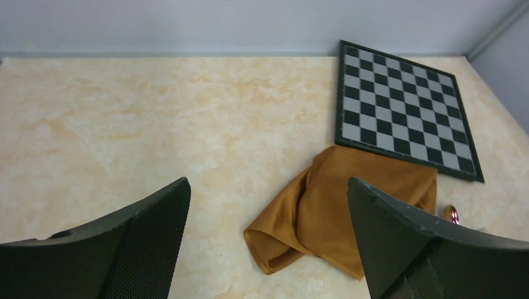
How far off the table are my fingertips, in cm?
27.8 cm.
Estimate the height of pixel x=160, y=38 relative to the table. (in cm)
2.5 cm.
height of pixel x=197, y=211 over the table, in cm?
0.0 cm.
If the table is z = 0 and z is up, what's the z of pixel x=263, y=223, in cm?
2.5 cm.
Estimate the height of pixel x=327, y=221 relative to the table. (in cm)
3.8 cm.
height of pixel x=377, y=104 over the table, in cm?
2.2 cm.
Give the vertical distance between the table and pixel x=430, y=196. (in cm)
4.1 cm.
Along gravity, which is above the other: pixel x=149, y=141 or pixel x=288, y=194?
Pixel x=288, y=194.
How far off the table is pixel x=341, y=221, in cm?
4.6 cm.
